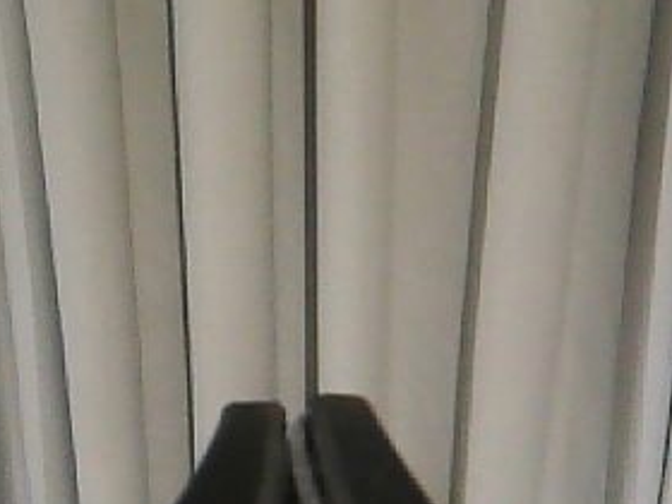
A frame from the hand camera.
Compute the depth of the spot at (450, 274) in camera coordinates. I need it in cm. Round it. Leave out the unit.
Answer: 105
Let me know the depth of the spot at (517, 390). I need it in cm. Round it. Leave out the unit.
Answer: 106
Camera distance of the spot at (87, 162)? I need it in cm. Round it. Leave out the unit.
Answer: 93
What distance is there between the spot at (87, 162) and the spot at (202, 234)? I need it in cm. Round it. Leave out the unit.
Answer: 11
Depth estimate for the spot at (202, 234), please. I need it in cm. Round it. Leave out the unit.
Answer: 97
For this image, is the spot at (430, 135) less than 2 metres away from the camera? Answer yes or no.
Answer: yes
